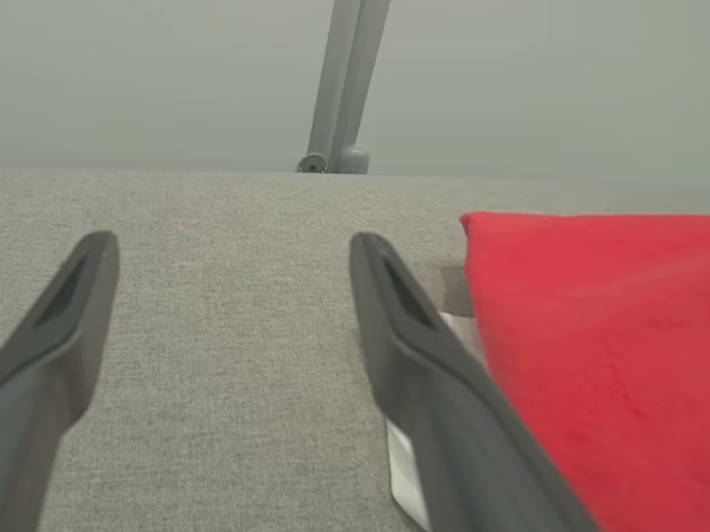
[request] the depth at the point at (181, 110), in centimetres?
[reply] ~64.0 centimetres
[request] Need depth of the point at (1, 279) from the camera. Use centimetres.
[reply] ~25.4 centimetres
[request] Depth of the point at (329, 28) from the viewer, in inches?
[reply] ~25.3 inches
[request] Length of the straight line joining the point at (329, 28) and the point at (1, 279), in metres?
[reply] ~0.495 metres
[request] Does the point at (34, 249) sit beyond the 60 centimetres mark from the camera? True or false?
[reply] False
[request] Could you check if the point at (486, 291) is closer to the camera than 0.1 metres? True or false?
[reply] False
